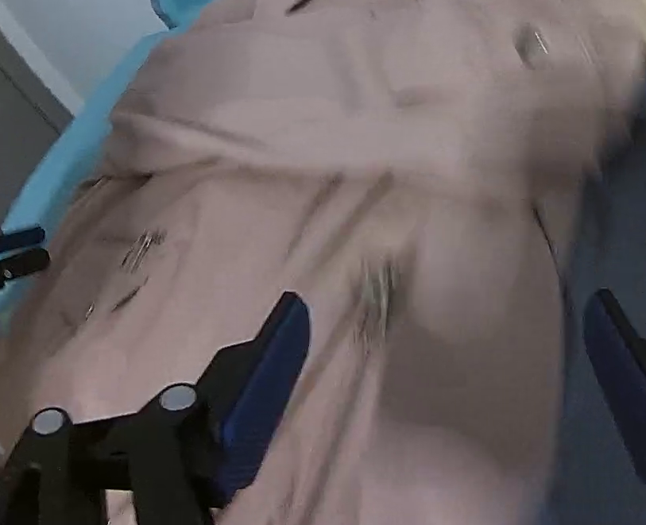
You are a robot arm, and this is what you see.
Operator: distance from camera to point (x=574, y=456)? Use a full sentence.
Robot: The estimated depth of point (x=574, y=456) from the camera is 13.4 centimeters.
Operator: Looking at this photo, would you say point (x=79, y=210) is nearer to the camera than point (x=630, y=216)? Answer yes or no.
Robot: No.
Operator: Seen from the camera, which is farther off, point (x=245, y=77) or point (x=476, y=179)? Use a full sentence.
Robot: Checking point (x=245, y=77) against point (x=476, y=179), the farther from the camera turns out to be point (x=245, y=77).
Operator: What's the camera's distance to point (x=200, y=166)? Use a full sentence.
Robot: Point (x=200, y=166) appears at a camera distance of 31.3 centimeters.
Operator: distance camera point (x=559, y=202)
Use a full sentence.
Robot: Looking through the camera, point (x=559, y=202) is about 17.1 centimeters away.
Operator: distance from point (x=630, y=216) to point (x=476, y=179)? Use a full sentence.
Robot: Going straight from point (x=630, y=216) to point (x=476, y=179) covers 6.4 centimeters.
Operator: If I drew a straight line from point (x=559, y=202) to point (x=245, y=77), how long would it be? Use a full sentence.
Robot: Between point (x=559, y=202) and point (x=245, y=77), the distance is 21.9 centimeters.
